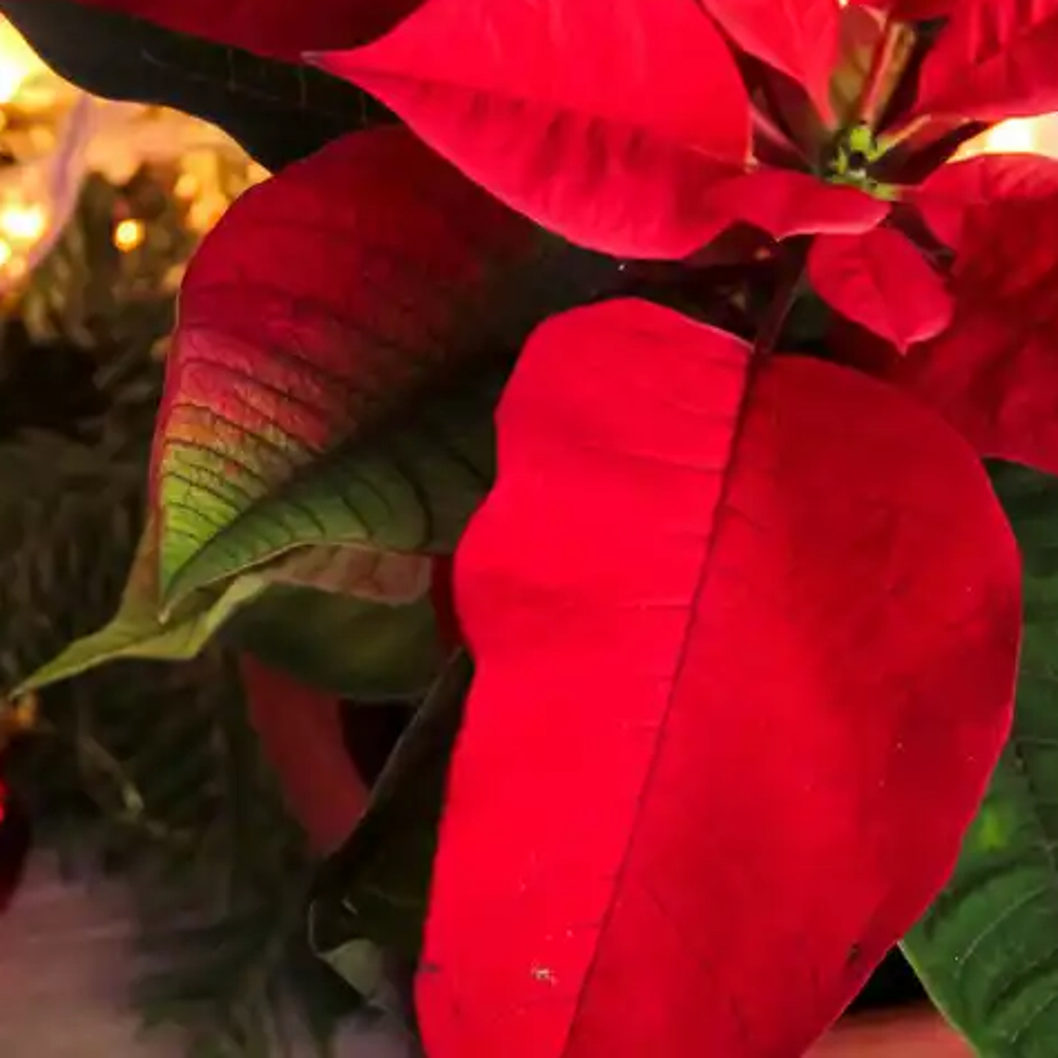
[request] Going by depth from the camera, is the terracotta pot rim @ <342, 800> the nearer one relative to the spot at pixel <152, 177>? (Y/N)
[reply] Y
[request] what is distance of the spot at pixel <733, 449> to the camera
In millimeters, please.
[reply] 336 millimeters
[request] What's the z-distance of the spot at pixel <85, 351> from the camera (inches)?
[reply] 21.0 inches
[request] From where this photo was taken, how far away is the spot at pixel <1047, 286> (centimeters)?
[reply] 34.7 centimeters
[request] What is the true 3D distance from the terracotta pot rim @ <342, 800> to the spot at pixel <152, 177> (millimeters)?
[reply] 151 millimeters
